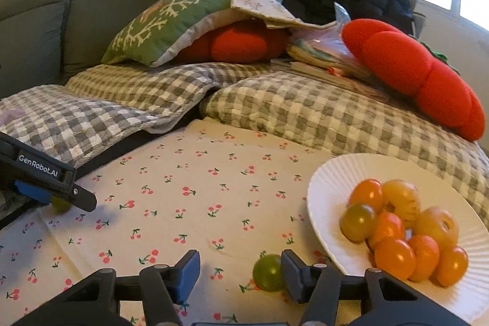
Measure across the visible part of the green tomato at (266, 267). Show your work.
True span ≈ 2.7 cm
Edge pixels: (265, 255), (270, 291)
Span in the image = √((270 - 265)² + (291 - 255)²) = 36 px
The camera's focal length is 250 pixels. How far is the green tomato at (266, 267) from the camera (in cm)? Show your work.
Distance = focal length · true span / span in the image = 250 · 2.7 / 36 = 18.8 cm
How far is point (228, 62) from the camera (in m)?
0.525
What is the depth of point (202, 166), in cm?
30.3
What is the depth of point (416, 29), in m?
0.679
